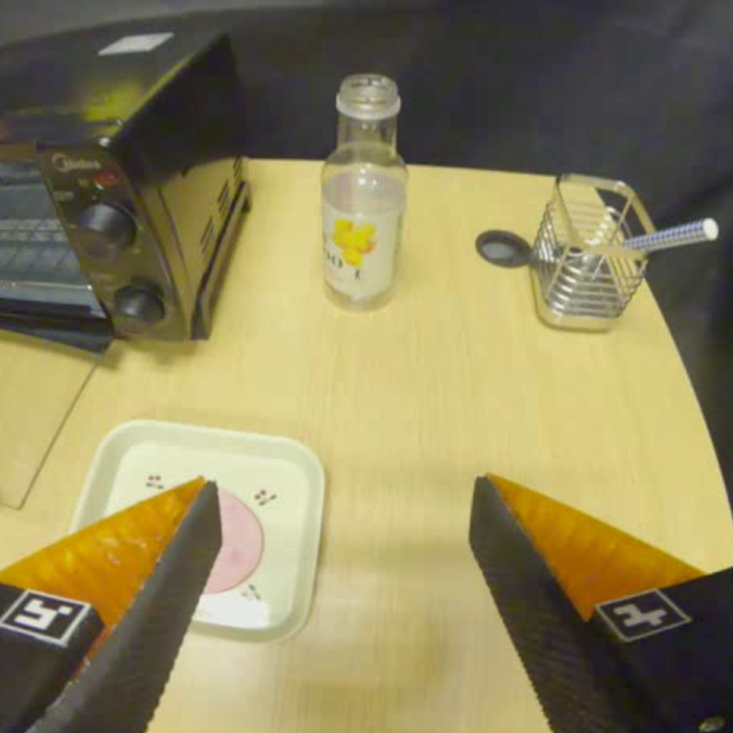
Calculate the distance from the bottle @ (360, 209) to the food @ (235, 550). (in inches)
10.3 in
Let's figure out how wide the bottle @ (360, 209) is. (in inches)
2.3 in
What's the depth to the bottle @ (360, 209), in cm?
34.1 cm
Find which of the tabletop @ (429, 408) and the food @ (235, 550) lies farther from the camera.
the tabletop
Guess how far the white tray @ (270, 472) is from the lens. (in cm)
30.5 cm
